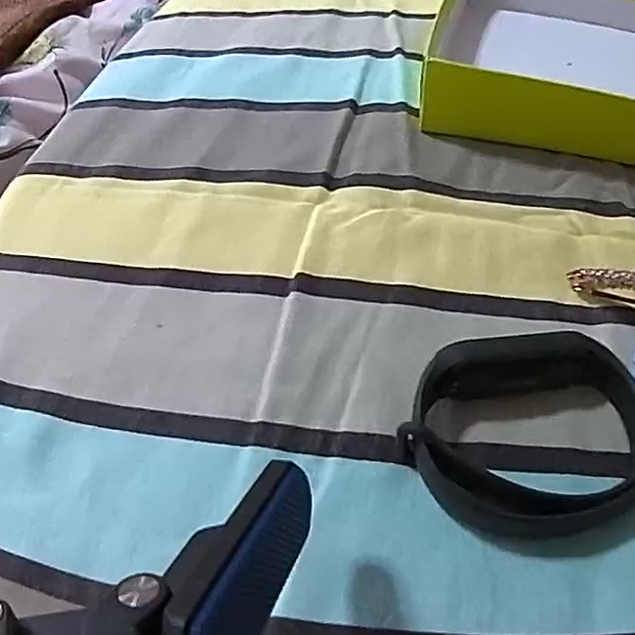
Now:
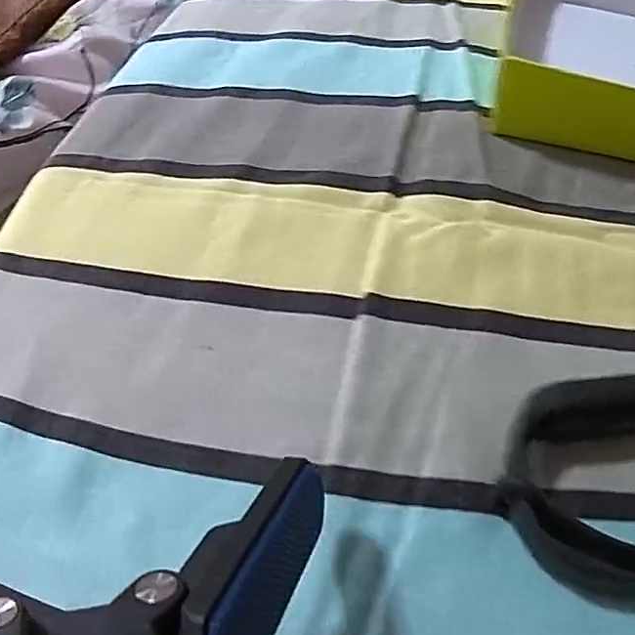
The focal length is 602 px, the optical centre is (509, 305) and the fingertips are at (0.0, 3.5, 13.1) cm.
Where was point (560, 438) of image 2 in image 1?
[464, 395]
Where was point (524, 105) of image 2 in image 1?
[449, 103]
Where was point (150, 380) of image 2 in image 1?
[107, 355]
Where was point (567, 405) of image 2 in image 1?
[464, 363]
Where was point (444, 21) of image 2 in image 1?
[384, 32]
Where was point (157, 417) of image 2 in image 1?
[112, 386]
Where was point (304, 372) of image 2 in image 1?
[239, 343]
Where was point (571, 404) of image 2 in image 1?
[467, 362]
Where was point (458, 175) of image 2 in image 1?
[386, 168]
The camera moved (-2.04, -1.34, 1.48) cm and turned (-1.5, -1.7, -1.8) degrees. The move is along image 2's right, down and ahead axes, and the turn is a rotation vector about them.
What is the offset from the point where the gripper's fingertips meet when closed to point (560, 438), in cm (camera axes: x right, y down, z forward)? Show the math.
Same point in image 1: (464, 395)
Lens distortion: small
Corrected for the turn = (464, 395) rotated by (1.5, 1.7, 1.8) degrees = (480, 378)
Shift in x = 480 - 560 = -80 px
Pixels from centre = 480 - 509 = -29 px
Depth = (focal length * move right - pixels from centre * move ahead) / shift = (602 * (-2.04) - (-29) * 1.48) / (-80) = (-1228.08 - (-42.92)) / (-80) = -1185.16 / (-80) = 14.8 cm
Right of the camera = (x - centre x) * depth / focal length = (560 - 509) * 14.8 / 602 = 1.3 cm
Down from the camera = (y - centre y) * depth / focal length = (438 - 305) * 14.8 / 602 = 3.3 cm
From the fingertips = (right, down, depth) - fingertips = (1.3, 3.3, 14.8) - (0.0, 3.5, 13.1) = (1.3, -0.2, 1.7) cm
Would the fingertips close on that exact spot? no
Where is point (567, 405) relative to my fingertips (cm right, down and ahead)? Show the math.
Same point in image 1: (464, 363)
Lens distortion: small
Corrected for the turn = (464, 363) rotated by (1.5, 1.7, 1.8) degrees = (480, 346)
Shift in x = 480 - 567 = -87 px
Pixels from centre = 480 - 509 = -29 px
Depth = (focal length * move right - pixels from centre * move ahead) / shift = (602 * (-2.04) - (-29) * 1.48) / (-87) = (-1228.08 - (-42.92)) / (-87) = -1185.16 / (-87) = 13.6 cm
Right of the camera = (x - centre x) * depth / focal length = (567 - 509) * 13.6 / 602 = 1.3 cm
Down from the camera = (y - centre y) * depth / focal length = (405 - 305) * 13.6 / 602 = 2.3 cm
From the fingertips = (right, down, depth) - fingertips = (1.3, 2.3, 13.6) - (0.0, 3.5, 13.1) = (1.3, -1.2, 0.5) cm
Would the fingertips close on that exact spot? maybe
